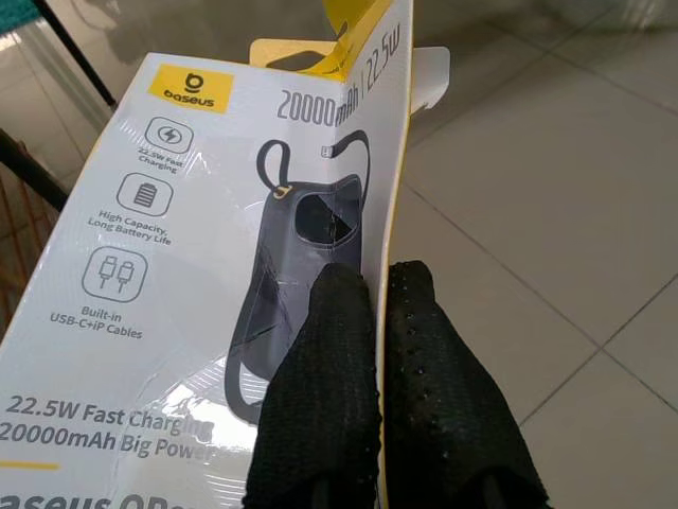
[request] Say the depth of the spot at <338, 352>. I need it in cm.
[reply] The spot at <338, 352> sits about 6.3 cm away.
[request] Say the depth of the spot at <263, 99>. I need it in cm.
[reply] The spot at <263, 99> sits about 14.6 cm away.
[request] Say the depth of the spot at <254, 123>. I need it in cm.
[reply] The spot at <254, 123> sits about 14.2 cm away.
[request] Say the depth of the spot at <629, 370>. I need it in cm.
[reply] The spot at <629, 370> sits about 66.3 cm away.
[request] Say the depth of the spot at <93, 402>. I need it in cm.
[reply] The spot at <93, 402> sits about 9.8 cm away.
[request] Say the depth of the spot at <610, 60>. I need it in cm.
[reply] The spot at <610, 60> sits about 95.6 cm away.
